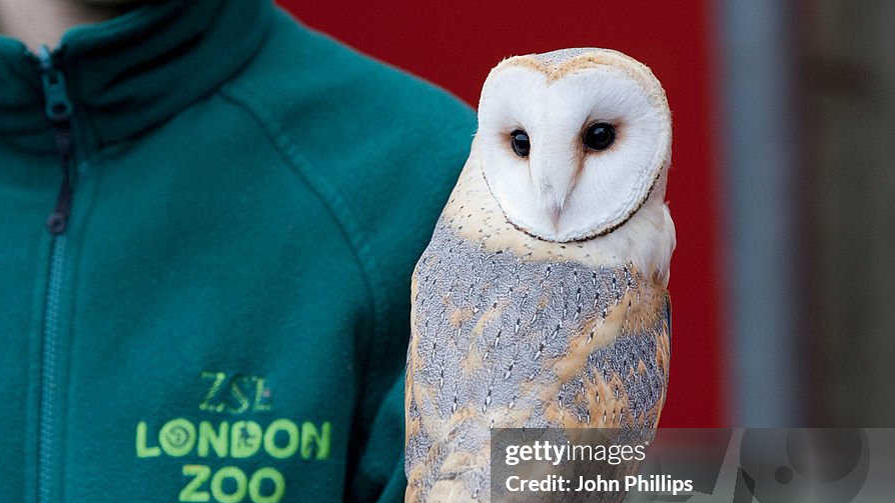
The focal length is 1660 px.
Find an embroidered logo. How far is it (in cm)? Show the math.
Position in the image: (234, 443)
Endpoints: (134, 443), (329, 443)
Apparent size = 329 − 134 = 195 px
Actual size ≈ 11.0 cm
Depth = focal length × actual size / apparent size = 1660 × 11.0 / 195 = 93.6 cm
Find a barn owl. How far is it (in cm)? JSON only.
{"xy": [534, 335], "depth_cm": 78.2}
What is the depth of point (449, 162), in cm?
94.4
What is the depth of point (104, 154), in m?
0.99
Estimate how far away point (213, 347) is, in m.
0.95
